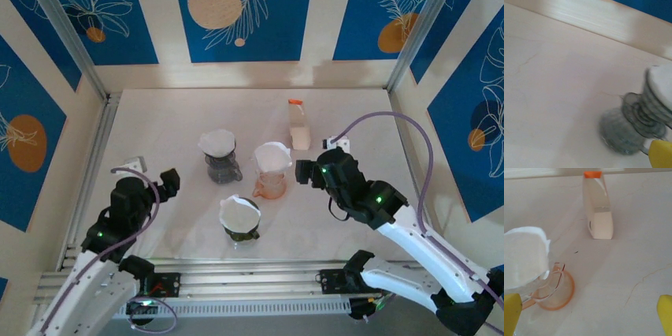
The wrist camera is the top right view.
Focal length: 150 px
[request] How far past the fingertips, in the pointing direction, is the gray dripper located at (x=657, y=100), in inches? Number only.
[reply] 4.0
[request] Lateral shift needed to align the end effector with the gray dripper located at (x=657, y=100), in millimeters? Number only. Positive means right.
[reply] 110
